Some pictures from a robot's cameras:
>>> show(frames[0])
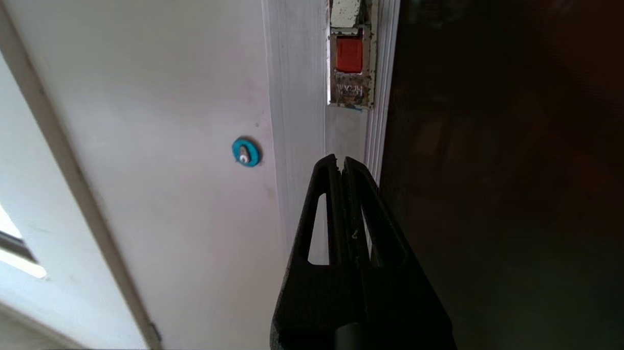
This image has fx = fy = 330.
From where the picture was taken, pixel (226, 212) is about 24.3 inches away.
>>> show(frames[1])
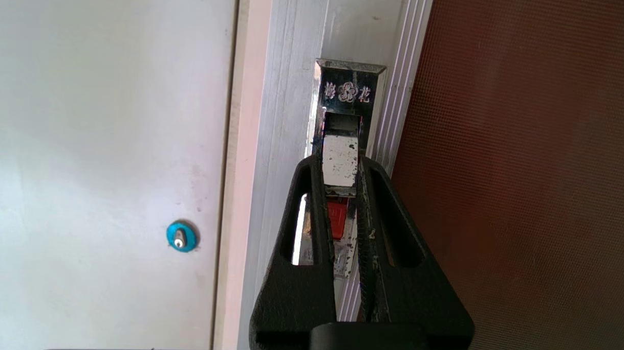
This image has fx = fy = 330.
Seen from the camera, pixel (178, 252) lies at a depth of 19.0 inches.
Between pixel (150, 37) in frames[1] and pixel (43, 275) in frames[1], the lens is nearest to pixel (150, 37) in frames[1].
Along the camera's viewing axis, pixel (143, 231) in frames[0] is 30.9 inches out.
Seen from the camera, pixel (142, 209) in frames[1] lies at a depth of 18.5 inches.
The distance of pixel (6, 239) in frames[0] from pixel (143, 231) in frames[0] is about 38.0 inches.
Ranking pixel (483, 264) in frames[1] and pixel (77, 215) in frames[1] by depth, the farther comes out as pixel (77, 215) in frames[1].
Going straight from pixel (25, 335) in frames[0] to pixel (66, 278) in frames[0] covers 32.1 inches.
